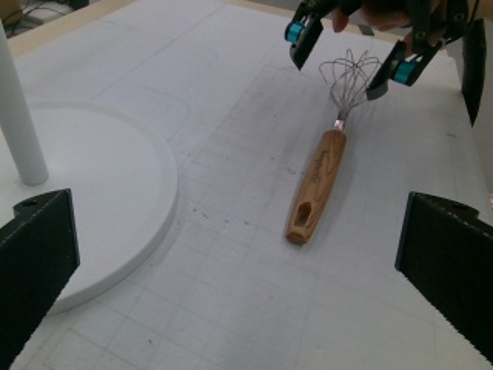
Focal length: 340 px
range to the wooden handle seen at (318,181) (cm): 25
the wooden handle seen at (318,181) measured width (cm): 2
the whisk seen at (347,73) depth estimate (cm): 44
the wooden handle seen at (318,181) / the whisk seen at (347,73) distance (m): 0.25
